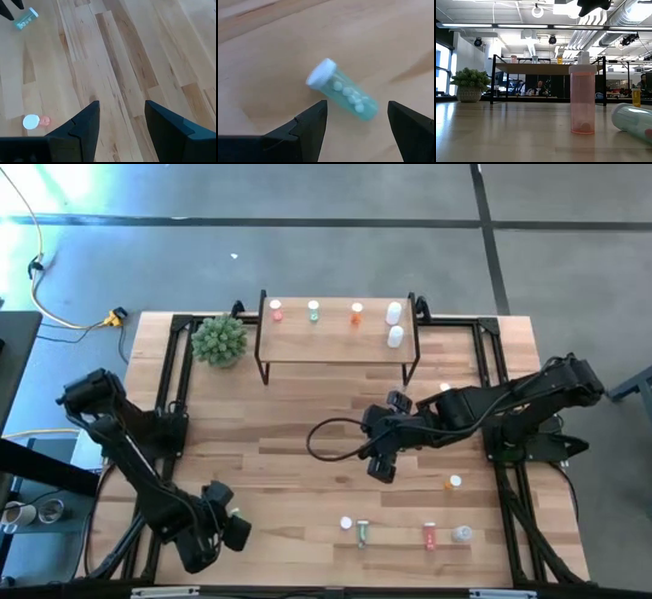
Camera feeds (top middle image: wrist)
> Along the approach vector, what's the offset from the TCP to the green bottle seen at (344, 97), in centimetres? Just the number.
2.3
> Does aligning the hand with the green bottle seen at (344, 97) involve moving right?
Nope.
